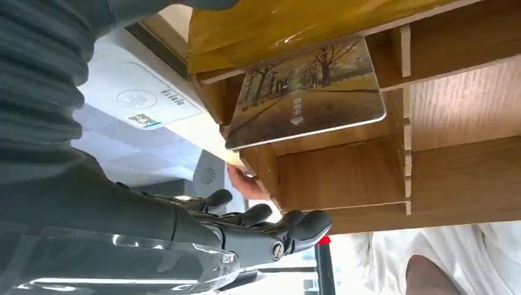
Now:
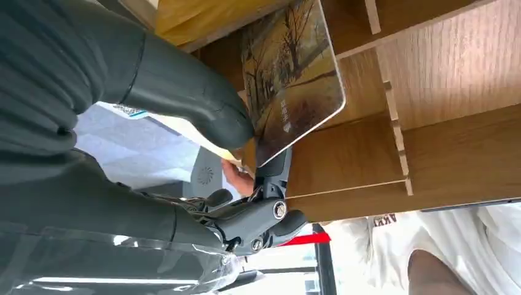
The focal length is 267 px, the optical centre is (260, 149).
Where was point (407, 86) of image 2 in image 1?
[411, 112]
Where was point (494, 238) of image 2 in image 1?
[493, 247]
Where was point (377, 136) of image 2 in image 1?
[381, 157]
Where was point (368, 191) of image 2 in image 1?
[371, 208]
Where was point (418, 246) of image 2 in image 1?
[416, 251]
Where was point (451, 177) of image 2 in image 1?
[450, 199]
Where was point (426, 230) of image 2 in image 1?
[425, 236]
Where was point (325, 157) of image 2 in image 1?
[331, 175]
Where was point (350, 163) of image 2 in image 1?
[355, 183]
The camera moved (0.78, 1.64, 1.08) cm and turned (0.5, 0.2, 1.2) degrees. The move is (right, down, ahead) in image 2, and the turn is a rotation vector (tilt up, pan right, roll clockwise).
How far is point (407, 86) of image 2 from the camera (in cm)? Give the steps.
In image 1: (411, 112)
Lens distortion: small
With the camera's turn undone = (411, 112) rotated by (-0.5, -0.2, -1.2) degrees = (409, 111)
Disparity in y = 111 - 86 = 25 px
Pixels from centre = 111 - 149 = -38 px
Depth = (focal length · move down - pixels from centre · move ahead) / disparity = (267 · 1.64 - (-38) · 1.08) / 25 = (437.88 - (-41.04)) / 25 = 478.92 / 25 = 19.2 cm
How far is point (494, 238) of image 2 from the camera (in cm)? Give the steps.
In image 1: (493, 247)
Lens distortion: small
With the camera's turn undone = (493, 247) rotated by (-0.5, -0.2, -1.2) degrees = (494, 244)
Disparity in y = 244 - 238 = 6 px, too small to triangulate
Estimated depth ≈ 51.2 cm
